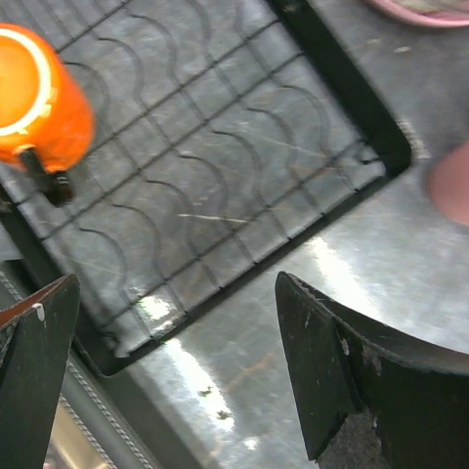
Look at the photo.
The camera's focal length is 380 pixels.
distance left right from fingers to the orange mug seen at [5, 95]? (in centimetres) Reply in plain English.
With respect to the gripper tips, the lateral displacement of the orange mug seen at [5, 95] is 11.1 centimetres left.

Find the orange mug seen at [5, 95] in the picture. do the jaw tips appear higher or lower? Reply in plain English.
In the picture, the jaw tips appear lower than the orange mug seen at [5, 95].

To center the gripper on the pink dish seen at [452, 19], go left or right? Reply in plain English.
Measured against the claw, the pink dish seen at [452, 19] lies right.

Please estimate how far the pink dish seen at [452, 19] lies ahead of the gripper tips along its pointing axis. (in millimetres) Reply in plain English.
The remaining forward travel before the fingers are even with the pink dish seen at [452, 19] is 264 millimetres.

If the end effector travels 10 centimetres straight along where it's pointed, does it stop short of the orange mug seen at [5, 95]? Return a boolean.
True

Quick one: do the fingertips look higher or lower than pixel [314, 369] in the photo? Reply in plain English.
In the photo, the fingertips appear higher than pixel [314, 369].

